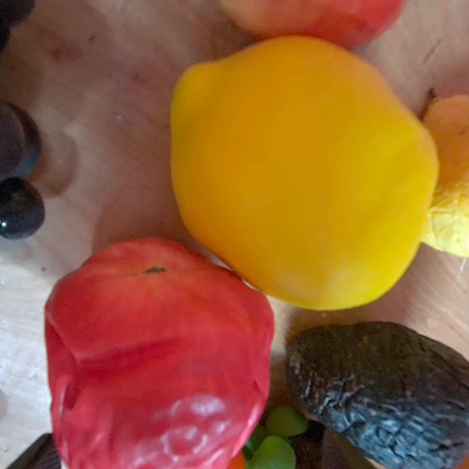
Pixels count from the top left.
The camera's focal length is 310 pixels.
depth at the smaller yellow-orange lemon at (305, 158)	7.0cm
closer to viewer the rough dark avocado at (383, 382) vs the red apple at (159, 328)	the red apple
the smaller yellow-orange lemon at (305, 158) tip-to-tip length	7.8cm
